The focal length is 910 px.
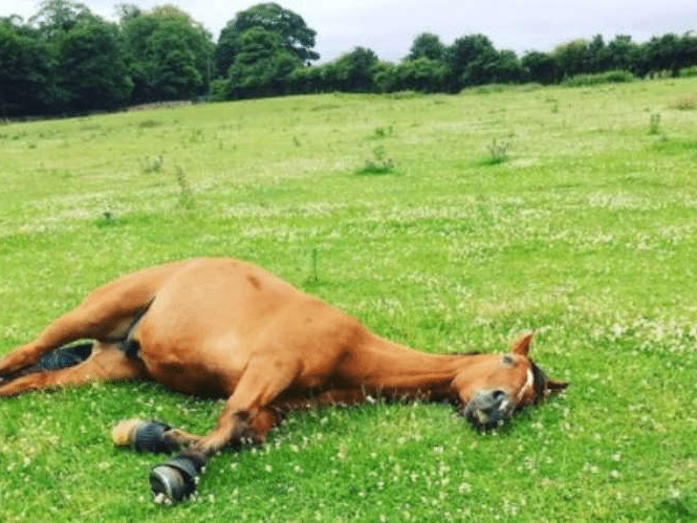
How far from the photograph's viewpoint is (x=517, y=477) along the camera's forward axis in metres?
5.70

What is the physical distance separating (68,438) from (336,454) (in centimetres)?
200

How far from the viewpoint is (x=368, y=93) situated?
73919 millimetres

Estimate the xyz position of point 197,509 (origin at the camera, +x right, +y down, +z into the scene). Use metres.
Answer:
(-0.89, 1.47, 5.39)

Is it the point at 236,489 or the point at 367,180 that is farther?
the point at 367,180

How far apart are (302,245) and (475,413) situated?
346 inches

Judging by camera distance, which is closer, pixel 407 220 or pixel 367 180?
pixel 407 220

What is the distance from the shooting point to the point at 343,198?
19.9 meters

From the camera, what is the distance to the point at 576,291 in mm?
10925

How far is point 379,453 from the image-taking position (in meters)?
6.04

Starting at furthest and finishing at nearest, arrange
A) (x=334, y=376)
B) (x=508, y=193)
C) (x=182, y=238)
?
1. (x=508, y=193)
2. (x=182, y=238)
3. (x=334, y=376)

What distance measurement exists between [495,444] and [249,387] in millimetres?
1706

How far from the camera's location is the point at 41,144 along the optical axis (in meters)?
47.8

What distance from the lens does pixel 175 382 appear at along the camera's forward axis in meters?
7.15

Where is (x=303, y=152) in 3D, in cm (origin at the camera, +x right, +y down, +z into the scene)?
(-163, -395, 3292)

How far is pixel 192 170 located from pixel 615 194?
49.6 ft

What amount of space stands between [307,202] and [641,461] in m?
14.2

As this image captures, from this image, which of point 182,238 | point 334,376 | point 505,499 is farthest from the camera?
point 182,238

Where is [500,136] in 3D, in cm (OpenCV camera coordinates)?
(556, -456, 3310)

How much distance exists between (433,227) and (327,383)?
9.30 meters

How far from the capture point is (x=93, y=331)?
7.58 m

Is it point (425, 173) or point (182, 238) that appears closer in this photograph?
point (182, 238)

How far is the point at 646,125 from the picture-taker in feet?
107
